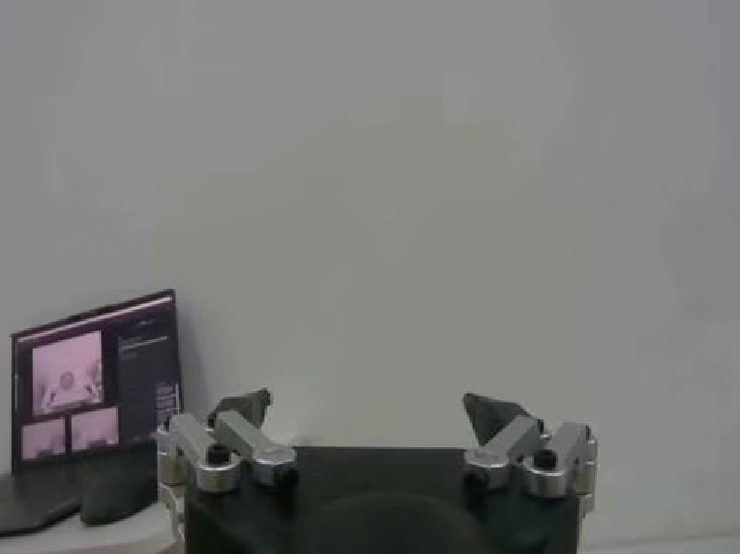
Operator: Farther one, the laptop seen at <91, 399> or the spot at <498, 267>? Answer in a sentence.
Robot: When the laptop seen at <91, 399> and the spot at <498, 267> are compared by camera distance, the farther is the laptop seen at <91, 399>.
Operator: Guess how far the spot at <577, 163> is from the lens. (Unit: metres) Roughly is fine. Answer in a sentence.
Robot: The depth of the spot at <577, 163> is 0.69 m.
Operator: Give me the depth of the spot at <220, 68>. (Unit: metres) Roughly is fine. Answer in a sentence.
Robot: The spot at <220, 68> has a depth from the camera of 0.87 m.
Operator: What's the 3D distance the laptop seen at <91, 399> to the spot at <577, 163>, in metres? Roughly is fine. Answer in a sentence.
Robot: The real-world distance between the laptop seen at <91, 399> and the spot at <577, 163> is approximately 0.87 m.
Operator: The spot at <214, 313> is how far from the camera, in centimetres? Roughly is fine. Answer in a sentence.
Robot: The spot at <214, 313> sits 83 cm from the camera.
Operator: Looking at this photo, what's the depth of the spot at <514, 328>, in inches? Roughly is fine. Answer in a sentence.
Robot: Looking through the camera, the spot at <514, 328> is about 27 in away.
